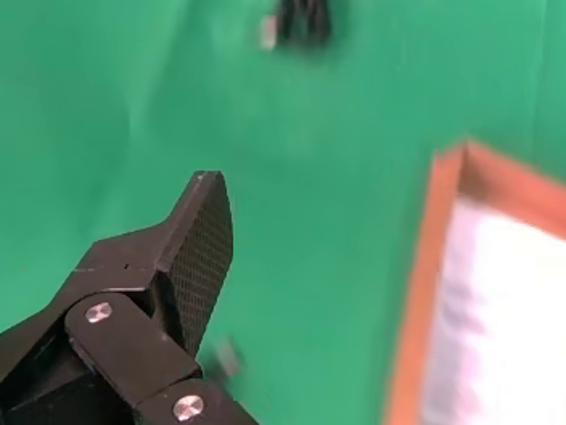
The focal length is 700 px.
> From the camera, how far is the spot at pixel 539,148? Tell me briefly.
63.3 cm or so.
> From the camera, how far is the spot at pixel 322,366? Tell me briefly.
50.9 cm or so.
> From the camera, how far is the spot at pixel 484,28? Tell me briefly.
64.9 cm or so.
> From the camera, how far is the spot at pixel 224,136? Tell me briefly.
52.6 cm or so.
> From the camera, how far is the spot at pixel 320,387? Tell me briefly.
50.5 cm or so.
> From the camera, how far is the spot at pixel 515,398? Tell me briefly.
54.9 cm or so.
